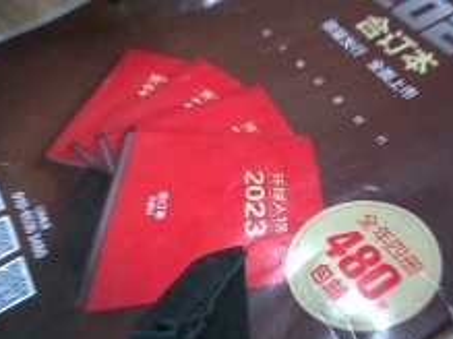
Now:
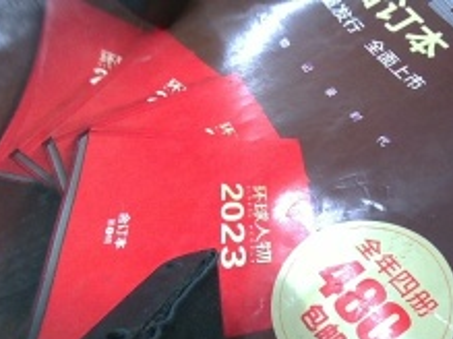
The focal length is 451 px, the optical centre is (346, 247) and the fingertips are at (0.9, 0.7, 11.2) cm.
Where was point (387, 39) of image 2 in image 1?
[386, 59]
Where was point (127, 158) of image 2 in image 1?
[166, 150]
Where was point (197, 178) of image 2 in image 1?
[225, 167]
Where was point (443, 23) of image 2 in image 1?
[433, 47]
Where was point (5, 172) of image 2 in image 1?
[63, 159]
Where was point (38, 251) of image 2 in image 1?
[91, 219]
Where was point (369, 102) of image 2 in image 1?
[370, 108]
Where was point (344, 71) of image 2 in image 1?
[349, 84]
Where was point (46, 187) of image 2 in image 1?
[98, 171]
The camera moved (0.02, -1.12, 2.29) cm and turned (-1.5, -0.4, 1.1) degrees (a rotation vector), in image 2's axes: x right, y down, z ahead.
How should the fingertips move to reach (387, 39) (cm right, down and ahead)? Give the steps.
In image 1: (386, 59)
Lens distortion: small
With the camera's turn undone = (386, 59) rotated by (1.5, 0.4, -1.1) degrees = (386, 44)
Parallax in y = 44 - 39 = 5 px, too small to triangulate
Depth ~ 15.1 cm
Right of the camera = (x - centre x) * depth / focal length = (387 - 346) * 15.1 / 451 = 1.4 cm
Down from the camera = (y - centre y) * depth / focal length = (39 - 247) * 15.1 / 451 = -7.0 cm
From the fingertips = (right, down, depth) - fingertips = (1.4, -7.0, 15.1) - (0.9, 0.7, 11.2) = (0.5, -7.7, 3.9) cm
Between the fingers? no
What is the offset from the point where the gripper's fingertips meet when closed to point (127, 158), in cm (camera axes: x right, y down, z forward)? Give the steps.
In image 1: (166, 150)
Lens distortion: small
With the camera's turn undone = (166, 150) rotated by (1.5, 0.4, -1.1) degrees = (167, 141)
Parallax in x = 167 - 127 = 40 px
Pixels from centre = 167 - 346 = -179 px
Depth = (focal length * move right - pixels from centre * move ahead) / parallax = (451 * 0.02 - (-179) * 2.29) / 40 = (9.02 - (-409.91)) / 40 = 418.93 / 40 = 10.5 cm
Right of the camera = (x - centre x) * depth / focal length = (127 - 346) * 10.5 / 451 = -5.1 cm
Down from the camera = (y - centre y) * depth / focal length = (158 - 247) * 10.5 / 451 = -2.1 cm
From the fingertips = (right, down, depth) - fingertips = (-5.1, -2.1, 10.5) - (0.9, 0.7, 11.2) = (-6.0, -2.8, -0.7) cm
Between the fingers? no
